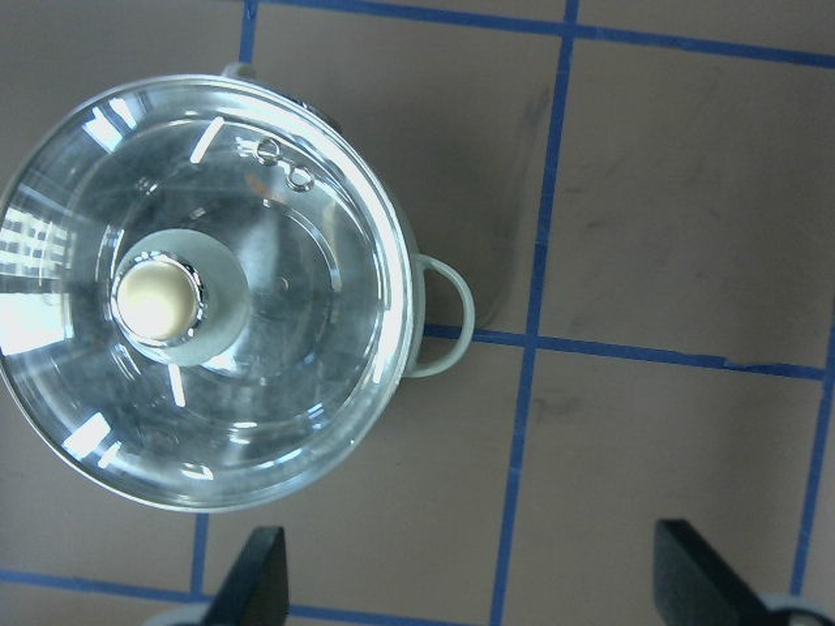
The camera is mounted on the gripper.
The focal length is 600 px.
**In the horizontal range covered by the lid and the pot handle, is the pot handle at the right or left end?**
Right.

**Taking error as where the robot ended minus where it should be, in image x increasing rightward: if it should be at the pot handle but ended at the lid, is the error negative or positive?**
Negative.

